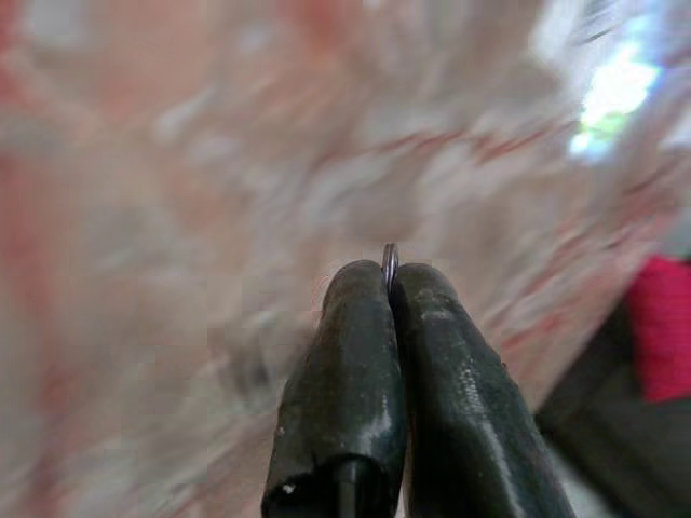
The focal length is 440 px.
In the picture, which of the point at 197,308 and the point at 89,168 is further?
the point at 197,308

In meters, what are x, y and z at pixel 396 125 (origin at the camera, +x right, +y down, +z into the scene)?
(0.028, -0.069, 0.232)

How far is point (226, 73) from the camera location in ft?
0.544

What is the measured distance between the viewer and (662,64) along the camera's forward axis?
0.358m

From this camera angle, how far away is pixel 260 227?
21.7 cm

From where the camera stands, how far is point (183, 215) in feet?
0.621

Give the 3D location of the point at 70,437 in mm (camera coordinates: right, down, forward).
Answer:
(-142, 95, 224)

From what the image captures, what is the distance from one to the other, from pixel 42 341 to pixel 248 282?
0.309ft

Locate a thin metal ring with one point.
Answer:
(390, 257)

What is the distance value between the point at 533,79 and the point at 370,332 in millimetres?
271

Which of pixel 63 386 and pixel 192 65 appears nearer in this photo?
pixel 192 65

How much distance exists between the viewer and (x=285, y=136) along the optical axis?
0.197m

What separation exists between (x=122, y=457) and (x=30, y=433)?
0.061 metres

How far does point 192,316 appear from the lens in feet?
0.735

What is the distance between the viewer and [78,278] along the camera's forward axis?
0.177 metres

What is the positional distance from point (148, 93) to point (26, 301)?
96 mm

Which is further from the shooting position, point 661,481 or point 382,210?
point 661,481

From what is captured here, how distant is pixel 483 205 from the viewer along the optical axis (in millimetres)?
329
